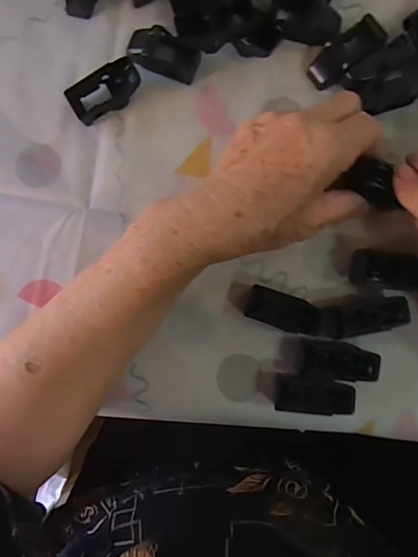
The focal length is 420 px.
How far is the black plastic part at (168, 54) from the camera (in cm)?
29.0
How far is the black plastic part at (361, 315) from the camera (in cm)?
28.1
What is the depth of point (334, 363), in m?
0.271
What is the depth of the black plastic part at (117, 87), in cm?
29.0
